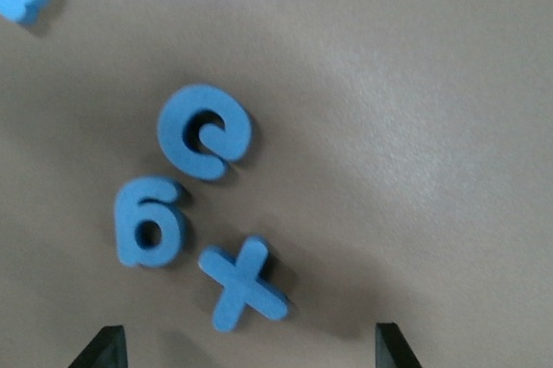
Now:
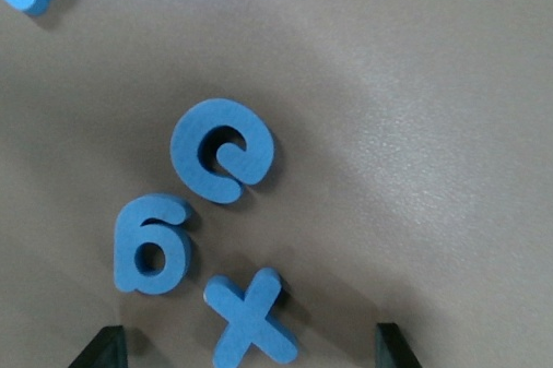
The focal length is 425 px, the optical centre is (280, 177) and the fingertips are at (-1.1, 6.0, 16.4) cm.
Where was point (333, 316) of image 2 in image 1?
[320, 278]
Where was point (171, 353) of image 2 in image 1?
[175, 319]
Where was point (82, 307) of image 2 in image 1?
[91, 283]
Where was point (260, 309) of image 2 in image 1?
[251, 272]
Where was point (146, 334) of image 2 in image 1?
[151, 303]
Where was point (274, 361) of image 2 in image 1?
[267, 319]
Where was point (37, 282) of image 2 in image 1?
[48, 263]
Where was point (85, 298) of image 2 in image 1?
[93, 275]
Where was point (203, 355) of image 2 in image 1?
[204, 318]
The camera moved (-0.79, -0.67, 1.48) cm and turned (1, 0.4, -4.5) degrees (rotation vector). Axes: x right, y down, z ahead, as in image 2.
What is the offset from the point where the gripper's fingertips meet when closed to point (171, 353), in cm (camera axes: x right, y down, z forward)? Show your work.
Match in image 1: (175, 319)
Lens distortion: small
Without the rotation = (175, 319) rotated by (-1, -0.4, 4.5) degrees = (160, 319)
Parallax in y = 319 - 353 = -34 px
Pixels from centre = 319 - 177 = 142 px
Depth = (focal length * move down - pixels from centre * move ahead) / parallax = (425 * (-0.67) - 142 * 1.48) / (-34) = (-284.75 - 210.16) / (-34) = -494.91 / (-34) = 14.6 cm
Right of the camera = (x - centre x) * depth / focal length = (171 - 280) * 14.6 / 425 = -3.7 cm
Down from the camera = (y - centre y) * depth / focal length = (353 - 177) * 14.6 / 425 = 6.0 cm
Offset = (right, down, depth) - fingertips = (-3.7, 6.0, 14.6) - (-1.1, 6.0, 16.4) = (-2.6, 0.0, -1.8) cm
Between the fingers? maybe
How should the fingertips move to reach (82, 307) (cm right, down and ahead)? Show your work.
Match in image 1: (91, 283)
Lens distortion: small
Without the rotation = (91, 283) rotated by (-1, -0.4, 4.5) degrees = (79, 276)
Parallax in y = 276 - 307 = -31 px
Pixels from centre = 276 - 177 = 99 px
Depth = (focal length * move down - pixels from centre * move ahead) / parallax = (425 * (-0.67) - 99 * 1.48) / (-31) = (-284.75 - 146.52) / (-31) = -431.27 / (-31) = 13.9 cm
Right of the camera = (x - centre x) * depth / focal length = (82 - 280) * 13.9 / 425 = -6.5 cm
Down from the camera = (y - centre y) * depth / focal length = (307 - 177) * 13.9 / 425 = 4.3 cm
Offset = (right, down, depth) - fingertips = (-6.5, 4.3, 13.9) - (-1.1, 6.0, 16.4) = (-5.4, -1.7, -2.5) cm
Between the fingers? no
